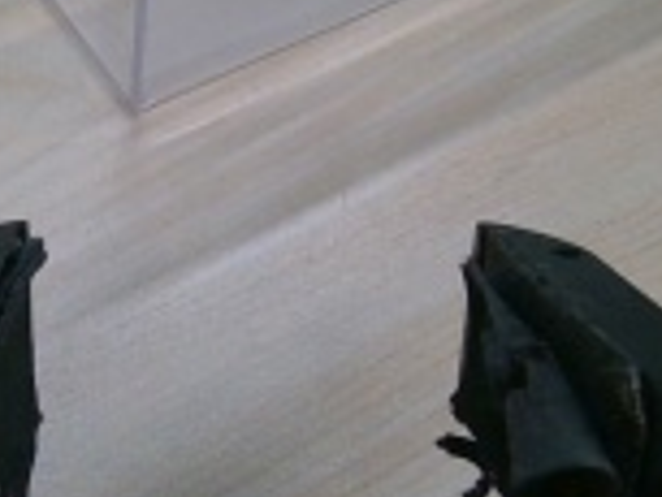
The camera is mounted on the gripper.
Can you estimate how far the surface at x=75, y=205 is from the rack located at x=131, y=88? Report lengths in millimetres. I get 25 mm.
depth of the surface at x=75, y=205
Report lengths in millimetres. I'd say 159 mm.
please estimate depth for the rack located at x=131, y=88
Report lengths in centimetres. Its depth is about 16.9 cm.
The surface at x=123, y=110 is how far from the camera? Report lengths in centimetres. About 17.2 cm from the camera.
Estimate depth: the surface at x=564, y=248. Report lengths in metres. Its depth is about 0.101 m.
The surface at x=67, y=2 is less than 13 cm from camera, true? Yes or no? No.
